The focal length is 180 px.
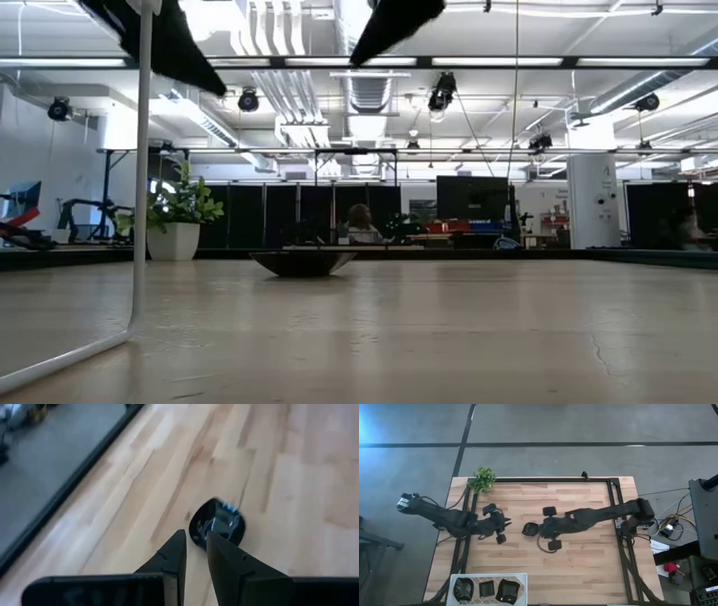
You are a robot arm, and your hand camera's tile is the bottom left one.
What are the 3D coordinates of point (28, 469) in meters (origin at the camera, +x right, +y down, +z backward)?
(-1.629, -0.399, -1.922)

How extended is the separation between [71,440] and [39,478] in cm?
57.7

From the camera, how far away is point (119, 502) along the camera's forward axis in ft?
1.24

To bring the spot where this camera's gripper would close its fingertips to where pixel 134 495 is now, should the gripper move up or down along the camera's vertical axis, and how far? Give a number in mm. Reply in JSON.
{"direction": "up", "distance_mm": 43}

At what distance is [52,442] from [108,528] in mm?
2395

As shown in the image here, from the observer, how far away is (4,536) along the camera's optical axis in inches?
58.53

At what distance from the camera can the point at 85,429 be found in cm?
217.7

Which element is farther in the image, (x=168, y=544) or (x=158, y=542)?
(x=158, y=542)

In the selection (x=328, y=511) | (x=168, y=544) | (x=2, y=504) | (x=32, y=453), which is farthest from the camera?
(x=32, y=453)

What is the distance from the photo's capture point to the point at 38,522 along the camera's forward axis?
365 mm

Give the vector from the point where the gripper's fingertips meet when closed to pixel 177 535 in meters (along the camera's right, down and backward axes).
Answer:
(-0.012, -0.004, 0.012)

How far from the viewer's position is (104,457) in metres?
0.46

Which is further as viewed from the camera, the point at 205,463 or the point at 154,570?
the point at 205,463

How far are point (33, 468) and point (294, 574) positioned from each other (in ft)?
8.08

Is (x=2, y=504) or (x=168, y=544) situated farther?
(x=2, y=504)

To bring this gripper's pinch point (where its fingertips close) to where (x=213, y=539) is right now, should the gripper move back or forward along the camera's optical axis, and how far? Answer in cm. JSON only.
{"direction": "back", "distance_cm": 1.8}

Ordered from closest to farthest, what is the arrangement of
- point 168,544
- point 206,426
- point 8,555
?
point 168,544 → point 8,555 → point 206,426

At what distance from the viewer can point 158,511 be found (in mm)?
350

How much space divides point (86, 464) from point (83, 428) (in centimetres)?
216.6

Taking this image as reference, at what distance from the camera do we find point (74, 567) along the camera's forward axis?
316mm

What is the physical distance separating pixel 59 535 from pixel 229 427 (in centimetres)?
44.9

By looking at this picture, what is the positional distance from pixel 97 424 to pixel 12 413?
1.20 meters

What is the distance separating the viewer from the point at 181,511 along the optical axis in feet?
1.12

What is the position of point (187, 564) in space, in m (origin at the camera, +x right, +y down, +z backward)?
(0.010, 0.092, -0.288)

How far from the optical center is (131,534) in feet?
1.09

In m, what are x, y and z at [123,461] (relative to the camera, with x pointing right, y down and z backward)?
(-0.141, -0.112, -0.445)

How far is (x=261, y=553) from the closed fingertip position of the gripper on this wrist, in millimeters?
210
